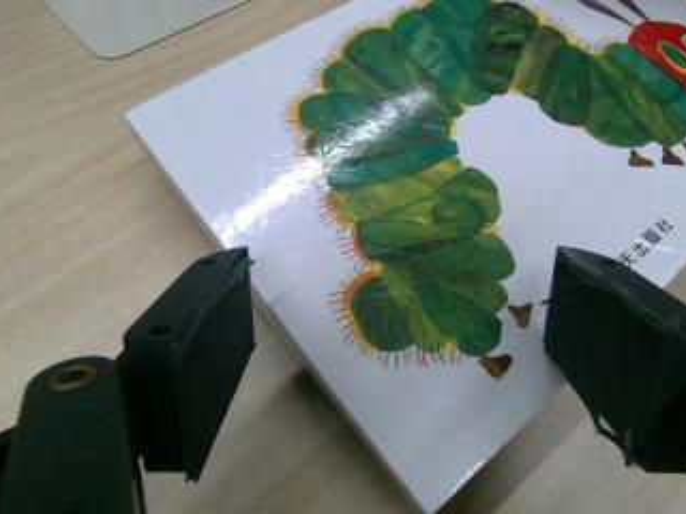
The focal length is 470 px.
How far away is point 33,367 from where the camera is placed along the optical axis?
4.78 inches

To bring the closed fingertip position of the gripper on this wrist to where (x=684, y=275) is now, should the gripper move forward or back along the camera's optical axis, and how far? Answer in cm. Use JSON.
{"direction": "forward", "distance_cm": 2.1}

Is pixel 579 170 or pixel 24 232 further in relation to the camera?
pixel 24 232

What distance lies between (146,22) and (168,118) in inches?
3.96

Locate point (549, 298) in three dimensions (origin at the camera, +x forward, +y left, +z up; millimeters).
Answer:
(93, -42, -9)

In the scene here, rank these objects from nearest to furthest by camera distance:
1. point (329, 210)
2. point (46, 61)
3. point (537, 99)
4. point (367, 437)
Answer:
point (367, 437) → point (329, 210) → point (537, 99) → point (46, 61)

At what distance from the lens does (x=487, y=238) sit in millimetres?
103

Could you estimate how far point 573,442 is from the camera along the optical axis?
10.8 centimetres

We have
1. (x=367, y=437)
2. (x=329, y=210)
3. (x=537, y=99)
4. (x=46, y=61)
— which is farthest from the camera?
(x=46, y=61)

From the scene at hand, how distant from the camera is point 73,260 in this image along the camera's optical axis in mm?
138

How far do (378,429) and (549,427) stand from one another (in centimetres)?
5.1

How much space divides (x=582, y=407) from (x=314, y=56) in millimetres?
123

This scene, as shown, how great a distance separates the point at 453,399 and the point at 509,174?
0.191ft

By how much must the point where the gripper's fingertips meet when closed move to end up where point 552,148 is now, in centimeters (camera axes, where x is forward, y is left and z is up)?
(0.6, -4.0, 3.6)

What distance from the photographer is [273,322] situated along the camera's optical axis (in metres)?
0.101

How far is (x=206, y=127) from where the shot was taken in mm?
125

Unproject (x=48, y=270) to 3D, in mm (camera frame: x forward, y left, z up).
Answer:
(136, 84, -4)

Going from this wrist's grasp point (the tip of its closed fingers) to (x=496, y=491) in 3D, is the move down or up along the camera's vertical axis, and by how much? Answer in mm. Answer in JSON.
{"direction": "down", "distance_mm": 46}

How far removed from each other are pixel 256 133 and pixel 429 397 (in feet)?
0.260

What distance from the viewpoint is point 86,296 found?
0.132m

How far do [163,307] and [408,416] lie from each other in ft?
0.156

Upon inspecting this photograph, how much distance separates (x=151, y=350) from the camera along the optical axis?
0.204 feet

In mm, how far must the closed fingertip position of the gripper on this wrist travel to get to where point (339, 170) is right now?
33

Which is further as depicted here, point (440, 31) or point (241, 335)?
point (440, 31)

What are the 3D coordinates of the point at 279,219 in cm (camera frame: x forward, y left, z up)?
(10.7, 1.4, 0.9)

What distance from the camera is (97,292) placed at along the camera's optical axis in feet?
0.434

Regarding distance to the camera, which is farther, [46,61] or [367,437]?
[46,61]
